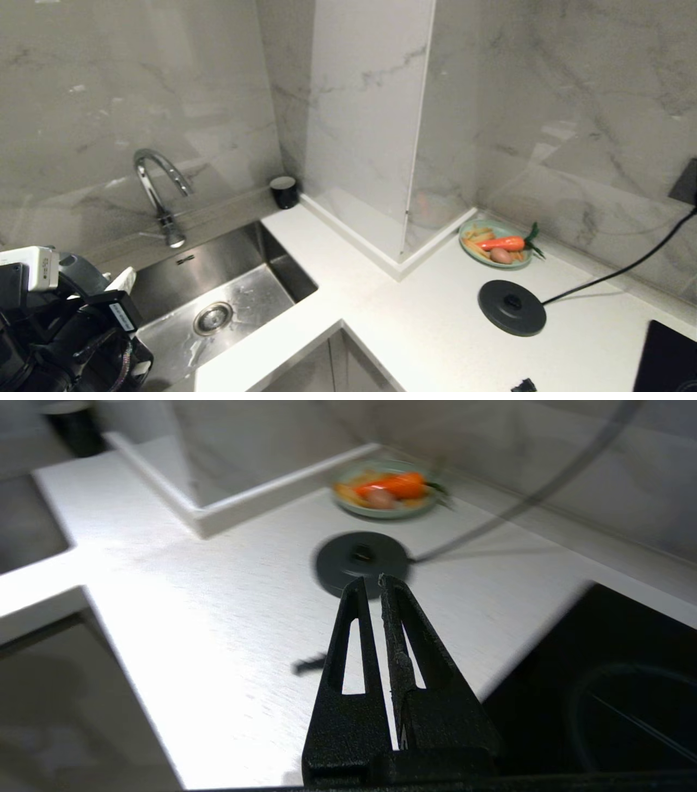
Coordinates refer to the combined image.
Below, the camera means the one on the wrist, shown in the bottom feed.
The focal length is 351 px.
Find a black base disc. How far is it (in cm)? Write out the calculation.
Pixel: (359, 561)
Edges: (314, 561), (409, 568)
Apparent span = sqrt((409 - 314)**2 + (568 - 561)**2) = 95 px
Actual span ~ 13.6 cm
Distance = focal length * actual span / apparent span = 351 * 13.6 / 95 = 50.2 cm
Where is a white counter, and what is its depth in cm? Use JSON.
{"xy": [217, 607], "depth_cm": 46.0}
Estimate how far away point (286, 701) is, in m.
0.363
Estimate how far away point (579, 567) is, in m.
0.509
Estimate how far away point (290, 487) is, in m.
0.628
